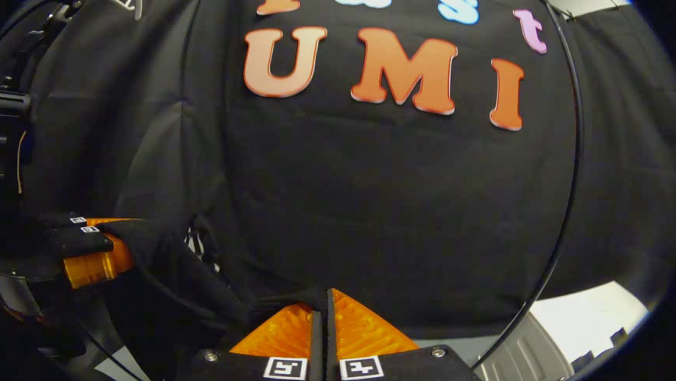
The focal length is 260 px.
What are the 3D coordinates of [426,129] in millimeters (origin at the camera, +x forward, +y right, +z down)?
(779, 298, -227)

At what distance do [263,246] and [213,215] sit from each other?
0.242 metres

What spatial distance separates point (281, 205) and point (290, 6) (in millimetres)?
967

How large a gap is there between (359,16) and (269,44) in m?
0.396

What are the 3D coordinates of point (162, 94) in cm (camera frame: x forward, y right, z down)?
(73.3, -68.1, -41.5)

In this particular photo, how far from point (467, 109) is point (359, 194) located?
51.5 centimetres

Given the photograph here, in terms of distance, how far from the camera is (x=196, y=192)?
86.0 centimetres

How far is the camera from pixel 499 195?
75.7cm

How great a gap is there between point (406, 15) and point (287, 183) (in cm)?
90.8

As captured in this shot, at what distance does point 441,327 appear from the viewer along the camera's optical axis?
81.9 centimetres

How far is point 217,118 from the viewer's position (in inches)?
34.98

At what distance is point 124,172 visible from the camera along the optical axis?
24.83 inches

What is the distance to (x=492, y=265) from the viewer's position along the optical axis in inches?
30.41

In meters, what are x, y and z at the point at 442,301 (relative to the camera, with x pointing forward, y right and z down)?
(0.805, 0.400, 0.479)

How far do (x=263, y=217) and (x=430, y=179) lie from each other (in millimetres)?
597

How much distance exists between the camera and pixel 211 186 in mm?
895

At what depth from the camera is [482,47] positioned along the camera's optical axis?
0.727m

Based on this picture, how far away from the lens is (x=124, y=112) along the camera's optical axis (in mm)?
597
